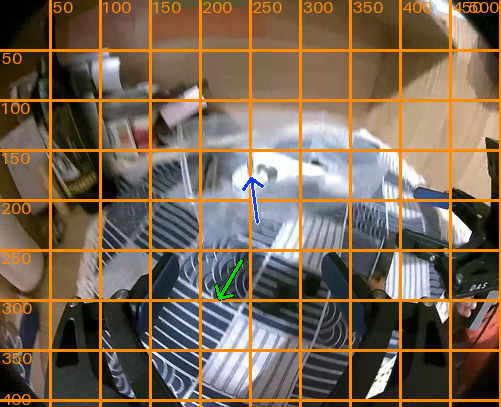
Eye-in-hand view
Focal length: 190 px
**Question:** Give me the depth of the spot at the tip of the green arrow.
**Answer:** roughly 156 mm

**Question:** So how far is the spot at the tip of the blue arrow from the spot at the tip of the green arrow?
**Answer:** roughly 133 mm

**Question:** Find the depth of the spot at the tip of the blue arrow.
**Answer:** roughly 222 mm

